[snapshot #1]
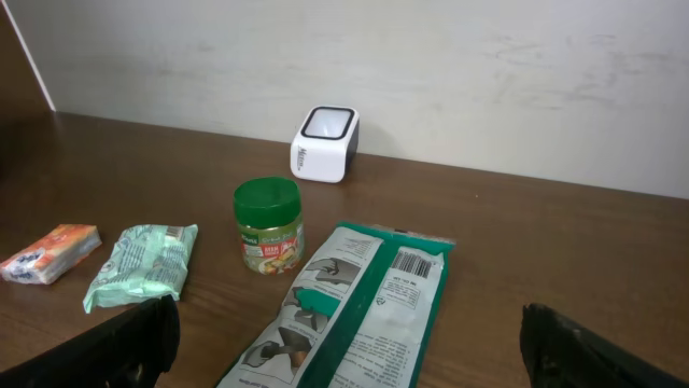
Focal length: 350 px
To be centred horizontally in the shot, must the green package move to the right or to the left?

right

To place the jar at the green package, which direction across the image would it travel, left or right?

left

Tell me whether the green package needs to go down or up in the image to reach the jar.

up

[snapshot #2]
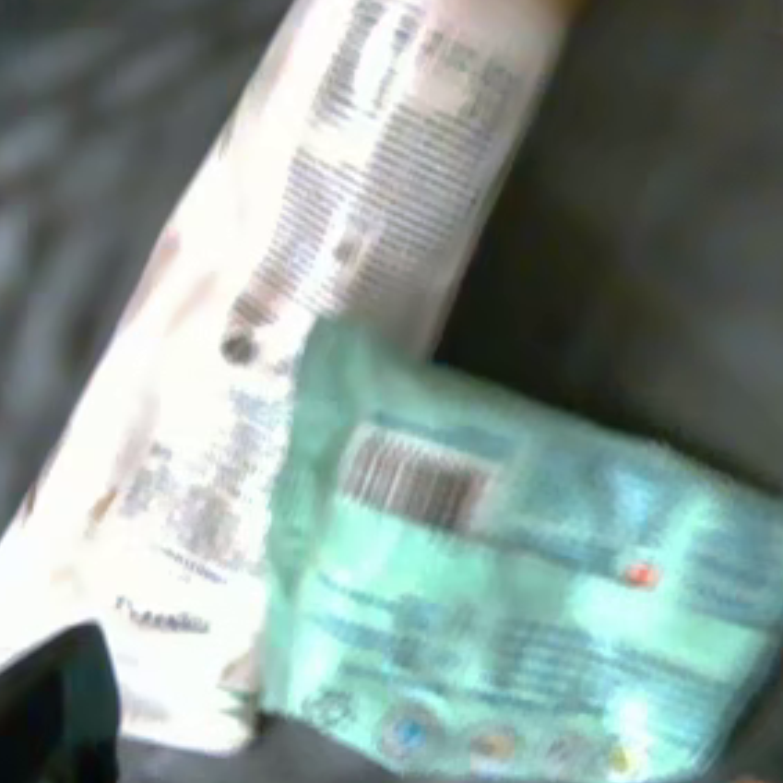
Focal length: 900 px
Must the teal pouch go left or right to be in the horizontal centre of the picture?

left

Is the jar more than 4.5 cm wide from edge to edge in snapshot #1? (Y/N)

Y

